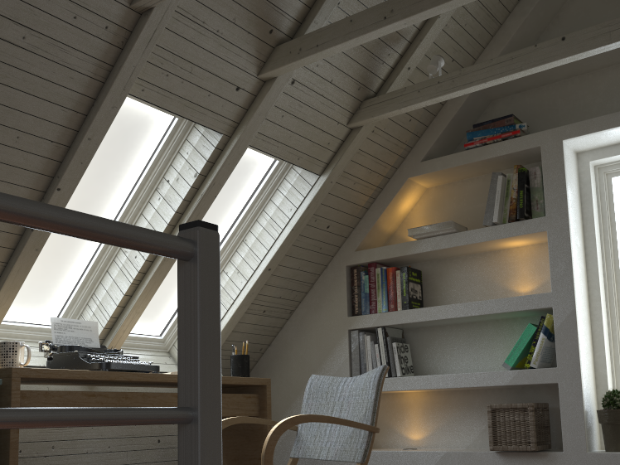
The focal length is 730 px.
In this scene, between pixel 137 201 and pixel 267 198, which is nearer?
pixel 137 201

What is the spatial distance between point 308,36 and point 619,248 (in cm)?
173

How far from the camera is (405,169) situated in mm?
3660

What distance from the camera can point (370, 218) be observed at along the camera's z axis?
12.2 feet

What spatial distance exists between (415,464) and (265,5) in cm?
209

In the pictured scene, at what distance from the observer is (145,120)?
2914 mm

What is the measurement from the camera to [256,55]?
2.72 meters

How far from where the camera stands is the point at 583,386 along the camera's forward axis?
9.76ft

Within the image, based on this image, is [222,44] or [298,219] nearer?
[222,44]

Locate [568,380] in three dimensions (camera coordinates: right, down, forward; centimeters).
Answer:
(107, 61, 299)

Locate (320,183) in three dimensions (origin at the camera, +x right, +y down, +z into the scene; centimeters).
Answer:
(5, -22, 334)

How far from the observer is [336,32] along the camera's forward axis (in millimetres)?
2592

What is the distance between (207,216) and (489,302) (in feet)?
4.44

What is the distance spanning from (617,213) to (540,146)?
496mm

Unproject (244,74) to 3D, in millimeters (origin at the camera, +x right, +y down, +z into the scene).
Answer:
(-241, -571, 2738)

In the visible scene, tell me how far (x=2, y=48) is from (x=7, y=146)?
1.05ft

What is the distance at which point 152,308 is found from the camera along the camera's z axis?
11.8 feet

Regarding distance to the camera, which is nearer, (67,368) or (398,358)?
(67,368)

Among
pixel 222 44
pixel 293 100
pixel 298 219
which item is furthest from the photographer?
pixel 298 219

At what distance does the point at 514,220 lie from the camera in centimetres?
329

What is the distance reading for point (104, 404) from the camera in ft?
8.59

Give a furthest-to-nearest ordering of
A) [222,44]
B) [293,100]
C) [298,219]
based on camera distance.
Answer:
[298,219] > [293,100] > [222,44]

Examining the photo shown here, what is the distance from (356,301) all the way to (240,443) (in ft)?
3.04
